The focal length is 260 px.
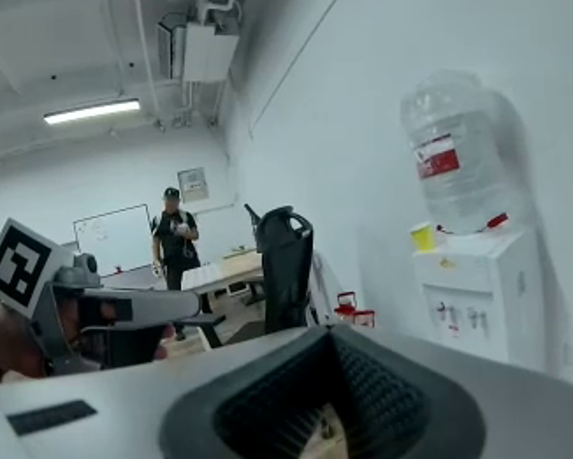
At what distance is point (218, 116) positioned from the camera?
14.316 ft

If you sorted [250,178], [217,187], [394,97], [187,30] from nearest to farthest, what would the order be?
1. [394,97]
2. [187,30]
3. [250,178]
4. [217,187]

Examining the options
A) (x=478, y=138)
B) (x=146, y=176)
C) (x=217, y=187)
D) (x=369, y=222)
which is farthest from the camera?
(x=217, y=187)

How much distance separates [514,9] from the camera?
0.429 m

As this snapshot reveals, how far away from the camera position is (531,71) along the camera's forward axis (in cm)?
46.5

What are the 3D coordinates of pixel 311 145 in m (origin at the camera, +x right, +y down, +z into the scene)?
(0.169, -0.589, 1.792)

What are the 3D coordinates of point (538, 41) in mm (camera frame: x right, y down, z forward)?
(673, -504, 410)

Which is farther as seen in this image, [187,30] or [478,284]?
[187,30]

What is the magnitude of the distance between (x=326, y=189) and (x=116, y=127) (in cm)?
377.8

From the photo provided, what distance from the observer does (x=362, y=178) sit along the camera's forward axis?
4.456 ft

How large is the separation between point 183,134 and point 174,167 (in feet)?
1.978

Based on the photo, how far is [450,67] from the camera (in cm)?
70.1

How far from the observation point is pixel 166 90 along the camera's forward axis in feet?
10.994

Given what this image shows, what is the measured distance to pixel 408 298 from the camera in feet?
4.154

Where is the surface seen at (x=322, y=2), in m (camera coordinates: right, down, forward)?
(0.160, -1.320, 1.217)

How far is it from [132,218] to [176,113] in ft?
5.779

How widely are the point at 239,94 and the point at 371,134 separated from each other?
97.57 inches

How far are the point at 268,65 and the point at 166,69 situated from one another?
1.264 m

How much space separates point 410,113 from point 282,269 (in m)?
0.767

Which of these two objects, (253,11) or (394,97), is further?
(253,11)

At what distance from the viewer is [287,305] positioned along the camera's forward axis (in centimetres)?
118.9

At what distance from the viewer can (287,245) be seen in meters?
1.113

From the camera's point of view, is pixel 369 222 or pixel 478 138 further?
pixel 369 222
